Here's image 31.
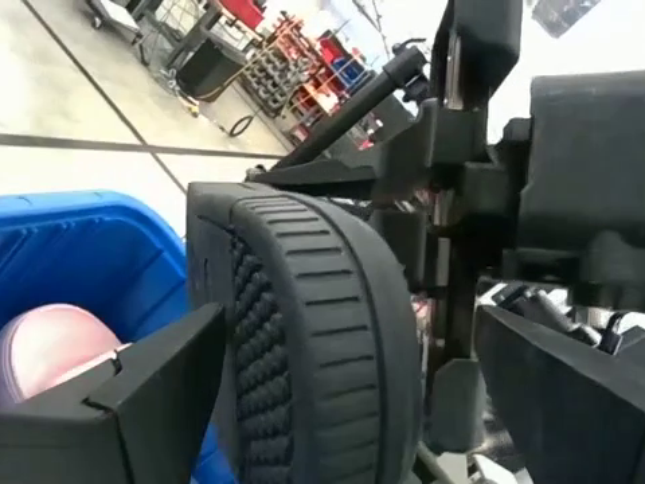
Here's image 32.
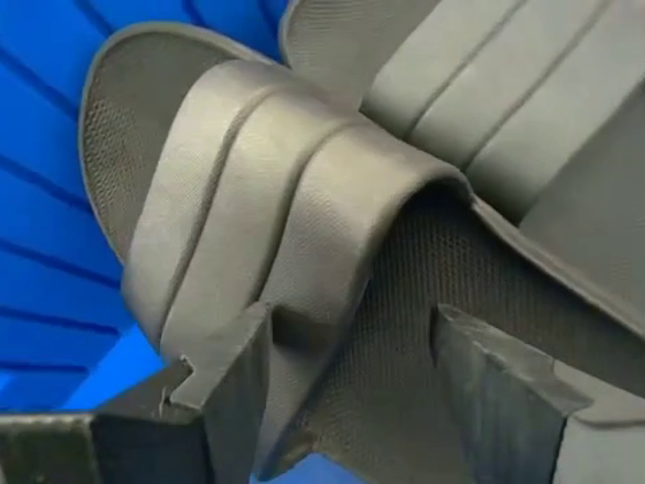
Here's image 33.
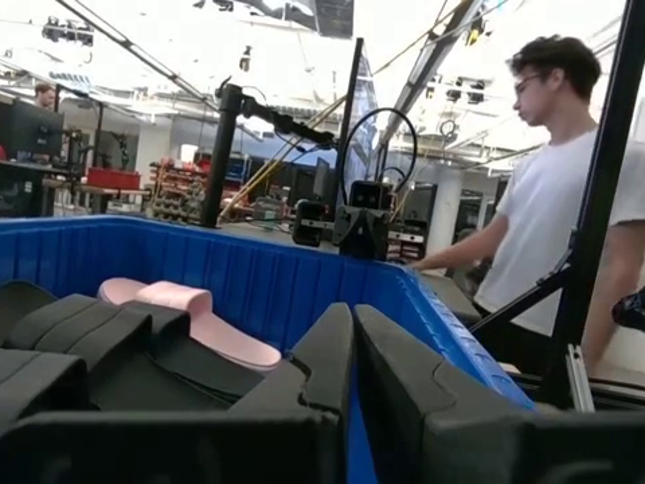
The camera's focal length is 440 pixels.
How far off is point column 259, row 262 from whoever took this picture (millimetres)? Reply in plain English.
About 610 millimeters from the camera.
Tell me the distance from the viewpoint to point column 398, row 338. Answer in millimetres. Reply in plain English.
Roughly 84 millimeters.
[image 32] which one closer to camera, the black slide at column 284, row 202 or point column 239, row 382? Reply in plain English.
Point column 239, row 382.
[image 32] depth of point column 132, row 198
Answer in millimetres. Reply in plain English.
It's about 160 millimeters away.
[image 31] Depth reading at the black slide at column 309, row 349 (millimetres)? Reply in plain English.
80 millimeters from the camera.
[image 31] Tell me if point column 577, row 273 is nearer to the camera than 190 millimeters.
Yes
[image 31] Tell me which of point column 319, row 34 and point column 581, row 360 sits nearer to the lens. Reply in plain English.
Point column 581, row 360 is in front.
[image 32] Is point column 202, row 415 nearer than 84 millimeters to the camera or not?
Yes
